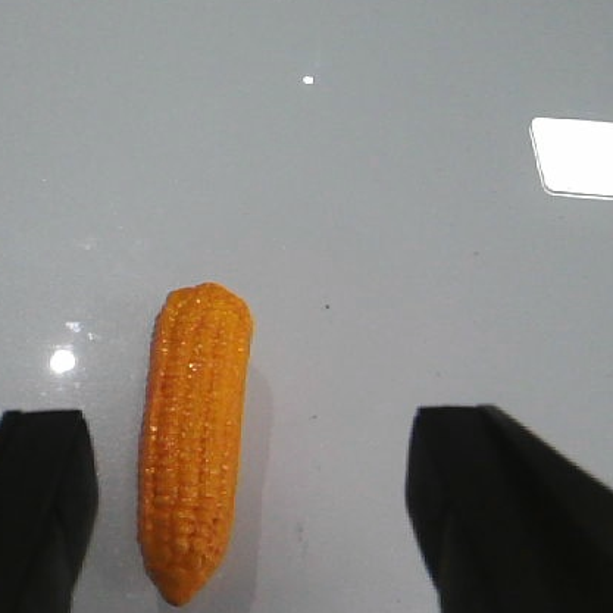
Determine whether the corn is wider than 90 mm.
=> no
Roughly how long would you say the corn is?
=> I'd say 134 mm.
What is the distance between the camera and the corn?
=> Roughly 290 mm.
